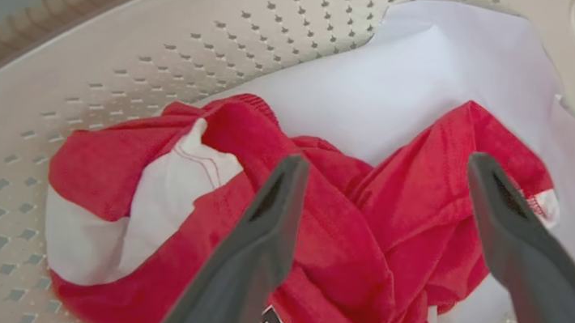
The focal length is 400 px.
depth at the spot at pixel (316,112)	0.244 m
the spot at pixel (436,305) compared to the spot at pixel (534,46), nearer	the spot at pixel (534,46)
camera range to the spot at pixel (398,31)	0.226 m
